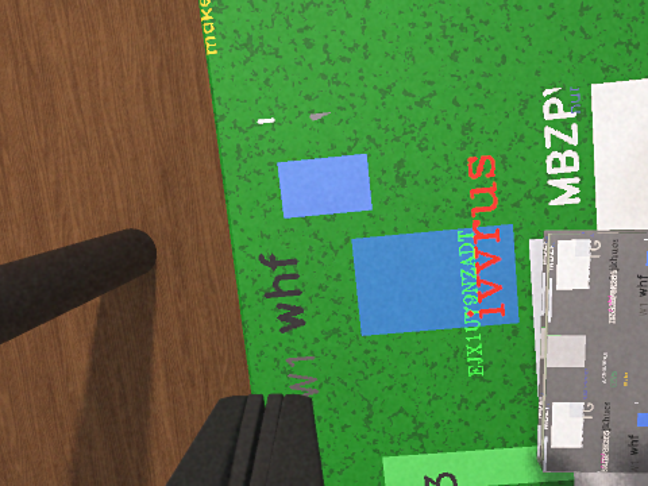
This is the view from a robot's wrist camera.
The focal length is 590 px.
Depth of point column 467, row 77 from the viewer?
11.0 inches.

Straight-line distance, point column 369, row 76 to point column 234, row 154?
3.1 inches.

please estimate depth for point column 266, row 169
11.7 inches.

